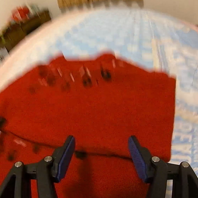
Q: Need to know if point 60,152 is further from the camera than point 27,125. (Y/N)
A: N
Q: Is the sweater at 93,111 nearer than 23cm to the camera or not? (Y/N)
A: Y
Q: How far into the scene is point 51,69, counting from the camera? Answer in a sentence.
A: Point 51,69 sits about 26.2cm away.
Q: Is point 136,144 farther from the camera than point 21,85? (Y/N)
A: N
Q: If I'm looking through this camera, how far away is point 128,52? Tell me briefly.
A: Roughly 27.2cm.
